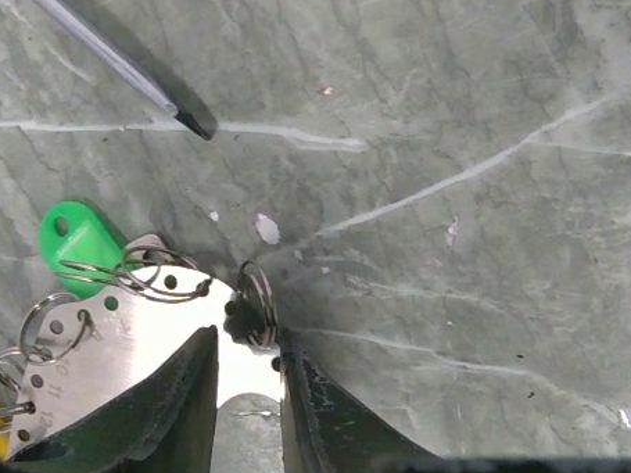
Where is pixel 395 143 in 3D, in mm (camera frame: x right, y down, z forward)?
(19, -22, 148)

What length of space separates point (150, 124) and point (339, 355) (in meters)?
0.081

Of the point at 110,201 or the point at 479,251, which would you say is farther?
the point at 110,201

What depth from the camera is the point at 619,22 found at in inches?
5.31

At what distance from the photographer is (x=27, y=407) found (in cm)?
17.5

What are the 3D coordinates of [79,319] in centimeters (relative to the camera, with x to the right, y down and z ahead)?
(-6.8, 2.4, 16.7)

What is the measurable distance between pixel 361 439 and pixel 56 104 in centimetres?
13.6

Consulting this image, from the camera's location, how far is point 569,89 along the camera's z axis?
0.138 metres

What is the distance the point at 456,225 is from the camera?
0.147m

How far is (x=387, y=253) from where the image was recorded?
0.152 meters

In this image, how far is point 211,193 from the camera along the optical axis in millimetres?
160

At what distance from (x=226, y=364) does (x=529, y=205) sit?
0.283 ft

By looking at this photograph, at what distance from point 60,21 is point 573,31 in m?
0.126

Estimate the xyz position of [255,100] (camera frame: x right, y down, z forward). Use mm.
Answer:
(-16, -35, 155)

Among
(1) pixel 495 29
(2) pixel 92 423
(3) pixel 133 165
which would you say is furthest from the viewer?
(3) pixel 133 165

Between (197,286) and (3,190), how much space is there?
70 millimetres

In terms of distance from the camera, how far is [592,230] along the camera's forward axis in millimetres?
141

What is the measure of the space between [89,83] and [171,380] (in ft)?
0.325

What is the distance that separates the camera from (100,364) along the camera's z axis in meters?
0.168

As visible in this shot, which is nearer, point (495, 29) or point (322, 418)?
point (322, 418)

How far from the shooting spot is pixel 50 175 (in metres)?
0.171

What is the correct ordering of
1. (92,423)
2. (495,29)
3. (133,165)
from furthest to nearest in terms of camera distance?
(133,165) → (495,29) → (92,423)
